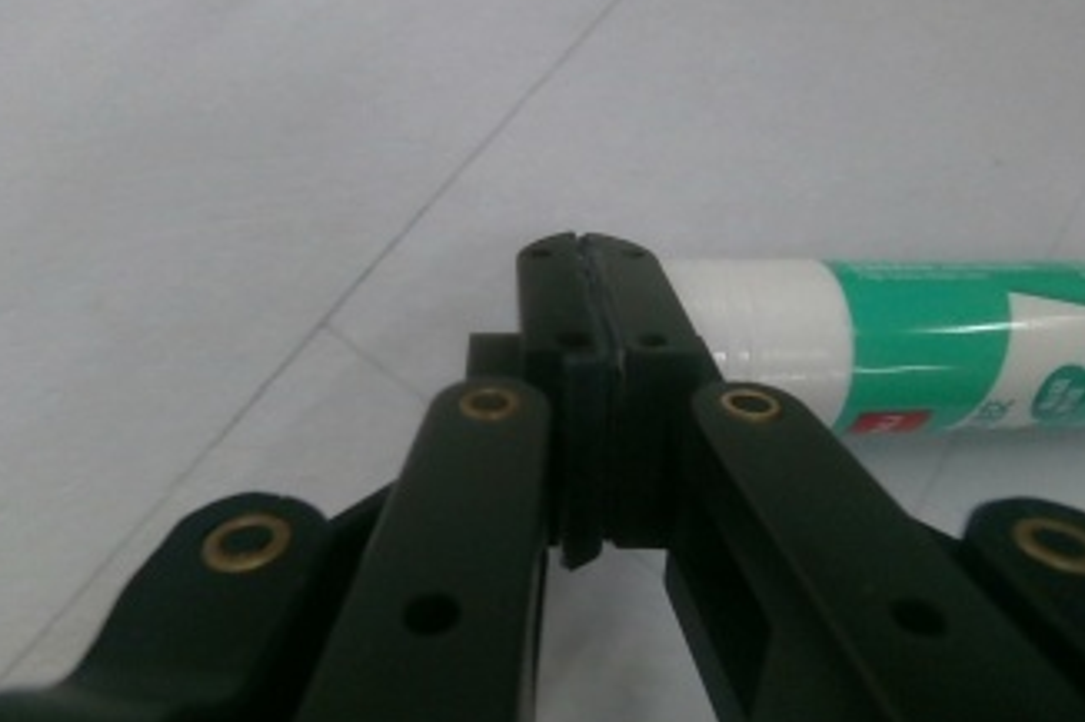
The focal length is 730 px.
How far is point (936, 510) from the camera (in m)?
0.112
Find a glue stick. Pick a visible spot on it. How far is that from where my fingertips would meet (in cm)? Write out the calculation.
Where the fingertips would meet: at (561, 335), depth ≈ 10.8 cm
Glue stick: at (913, 347), depth ≈ 9.6 cm
Forward = object depth - fingertip depth = 9.6 - 10.8 = -1.2 cm
Right of the fingertips ≈ 4.7 cm
Down from the fingertips ≈ 0.2 cm
Distance = √(forward² + right² + down²) = √((-1.2)² + 4.7² + 0.2²) = 4.9 cm
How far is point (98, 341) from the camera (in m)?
0.111
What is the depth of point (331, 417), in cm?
11.0
